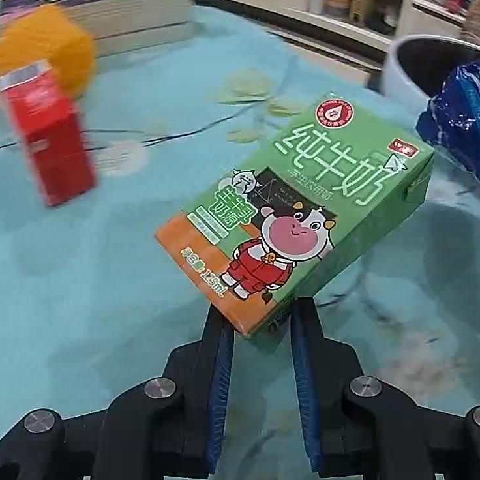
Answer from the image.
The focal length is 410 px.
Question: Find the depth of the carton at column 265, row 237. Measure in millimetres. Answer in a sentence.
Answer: From the lens, the carton at column 265, row 237 is about 115 millimetres away.

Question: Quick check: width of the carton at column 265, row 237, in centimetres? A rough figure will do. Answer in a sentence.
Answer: The estimated width of the carton at column 265, row 237 is 4 centimetres.

